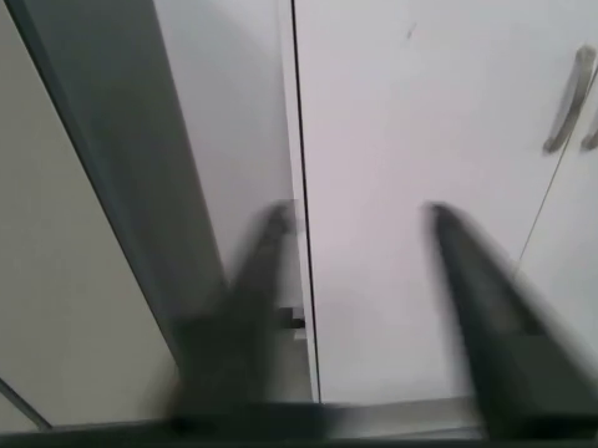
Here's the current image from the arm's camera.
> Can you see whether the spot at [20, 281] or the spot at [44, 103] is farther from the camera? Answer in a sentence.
The spot at [20, 281] lies farther out.
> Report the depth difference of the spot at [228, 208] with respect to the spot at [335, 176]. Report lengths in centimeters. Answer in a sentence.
The gap is 31.6 cm.
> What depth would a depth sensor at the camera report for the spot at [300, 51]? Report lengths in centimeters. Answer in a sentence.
The camera is 28.3 cm from the spot at [300, 51].
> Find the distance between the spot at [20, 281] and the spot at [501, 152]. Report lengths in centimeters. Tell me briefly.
Around 47.1 cm.
